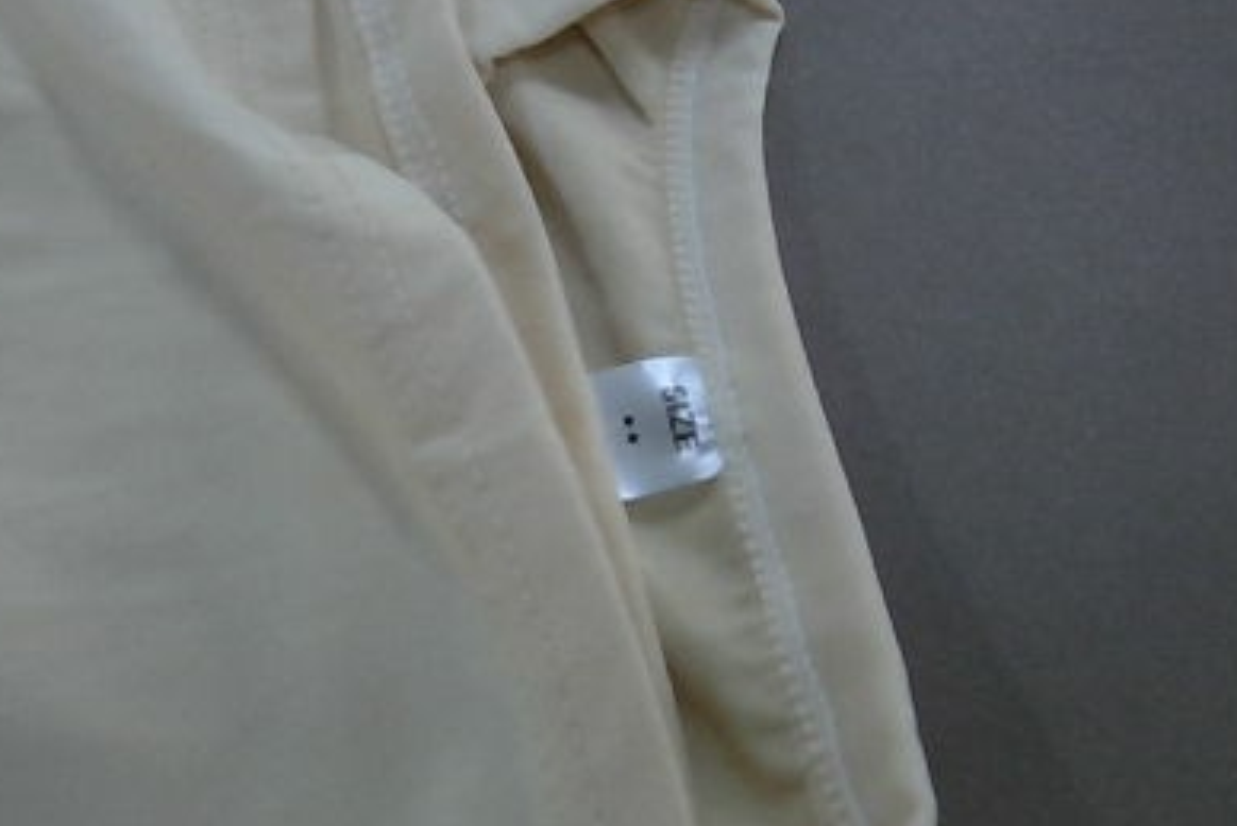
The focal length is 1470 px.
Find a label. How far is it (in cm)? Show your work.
Position in the image: (655, 419)
Opposite edges: (607, 437), (710, 412)
Apparent size = √((710 - 607)² + (437 - 412)²) = 106 px
Actual size ≈ 1.5 cm
Distance = focal length × actual size / apparent size = 1470 × 1.5 / 106 = 20.8 cm
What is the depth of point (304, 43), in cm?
26.1
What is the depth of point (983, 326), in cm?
21.4
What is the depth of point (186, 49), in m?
0.25
